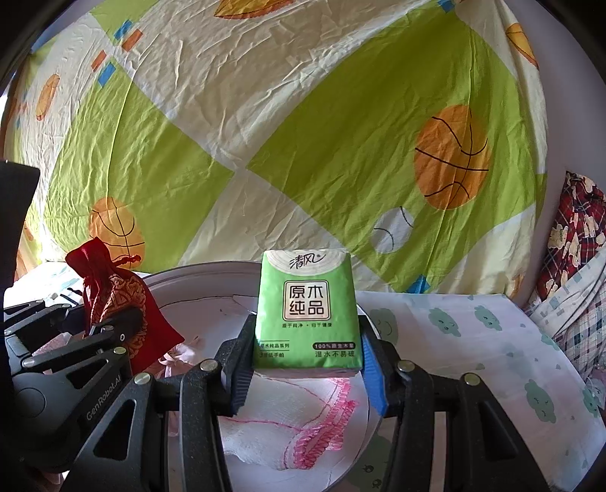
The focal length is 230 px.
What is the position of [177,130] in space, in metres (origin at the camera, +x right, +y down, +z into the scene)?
(-0.170, -0.173, 0.238)

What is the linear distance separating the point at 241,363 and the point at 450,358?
242mm

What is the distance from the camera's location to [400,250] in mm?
325

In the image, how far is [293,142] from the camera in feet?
0.872

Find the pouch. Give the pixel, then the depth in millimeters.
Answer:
[113,298], 119 millimeters

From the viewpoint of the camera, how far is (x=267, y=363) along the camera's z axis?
9.1cm

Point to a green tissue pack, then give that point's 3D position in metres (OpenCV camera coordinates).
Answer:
(306, 310), at (0.001, 0.023, 0.106)

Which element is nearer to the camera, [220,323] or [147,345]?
[147,345]

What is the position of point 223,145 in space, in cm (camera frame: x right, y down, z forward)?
(-10.4, -14.6, 25.6)

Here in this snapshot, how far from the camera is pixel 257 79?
0.219 metres

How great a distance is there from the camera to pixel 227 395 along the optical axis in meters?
0.066

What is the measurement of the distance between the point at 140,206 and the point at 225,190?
146 mm

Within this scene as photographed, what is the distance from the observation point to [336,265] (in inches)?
4.79

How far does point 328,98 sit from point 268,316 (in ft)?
0.869

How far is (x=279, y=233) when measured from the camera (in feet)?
1.090

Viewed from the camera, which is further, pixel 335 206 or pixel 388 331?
pixel 335 206

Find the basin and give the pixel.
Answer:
(348, 446)

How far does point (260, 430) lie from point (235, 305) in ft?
0.637

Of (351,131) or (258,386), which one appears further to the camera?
(351,131)

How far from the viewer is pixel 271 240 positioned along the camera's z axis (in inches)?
13.28
